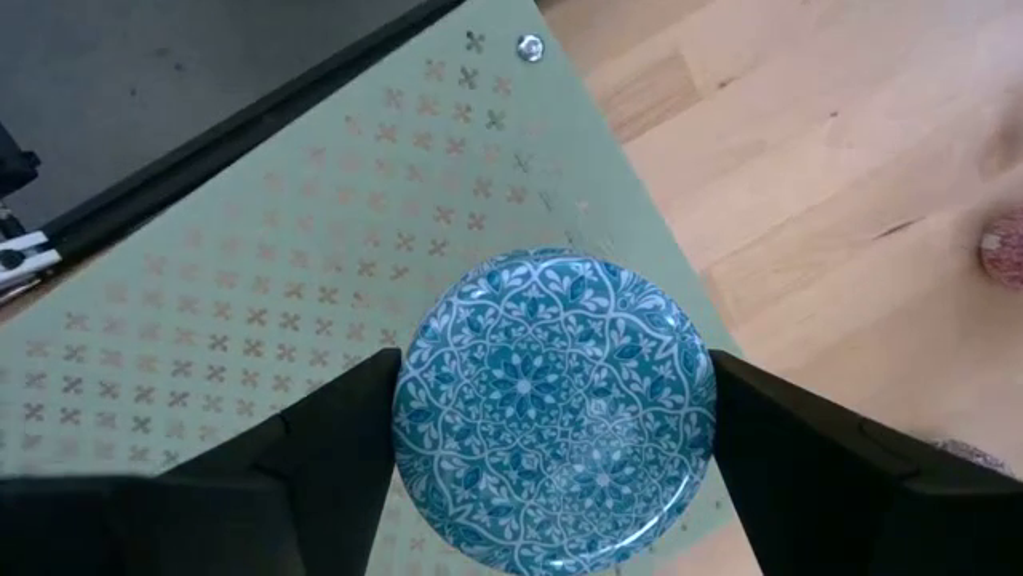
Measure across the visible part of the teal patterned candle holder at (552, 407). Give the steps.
Actual size ≈ 5.7 cm
Opposite edges: (394, 411), (715, 411)
Size in the image = 715 − 394 = 321 px
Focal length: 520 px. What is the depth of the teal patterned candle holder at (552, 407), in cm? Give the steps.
Depth = focal length × actual size / size in the image = 520 × 5.7 / 321 = 9.2 cm
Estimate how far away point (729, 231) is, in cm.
32.9
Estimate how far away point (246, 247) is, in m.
0.17
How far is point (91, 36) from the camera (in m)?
1.00
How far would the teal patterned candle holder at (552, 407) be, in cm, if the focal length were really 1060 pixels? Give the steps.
Depth = focal length × actual size / size in the image = 1060 × 5.7 / 321 = 18.8 cm
